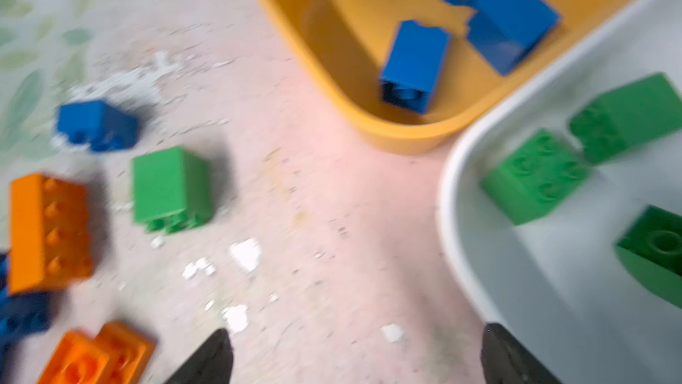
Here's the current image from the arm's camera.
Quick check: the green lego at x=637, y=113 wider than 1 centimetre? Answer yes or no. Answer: yes
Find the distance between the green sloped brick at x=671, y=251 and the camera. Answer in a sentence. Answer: The depth of the green sloped brick at x=671, y=251 is 15.2 centimetres.
